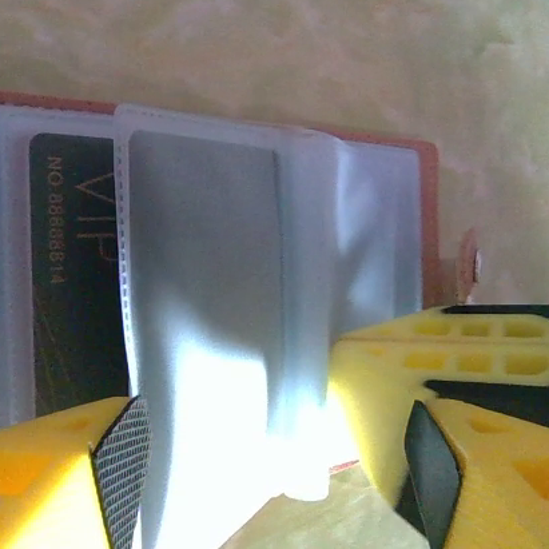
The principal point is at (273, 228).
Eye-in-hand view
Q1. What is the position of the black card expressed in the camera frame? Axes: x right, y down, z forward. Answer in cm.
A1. (-4.2, 1.2, 10.5)

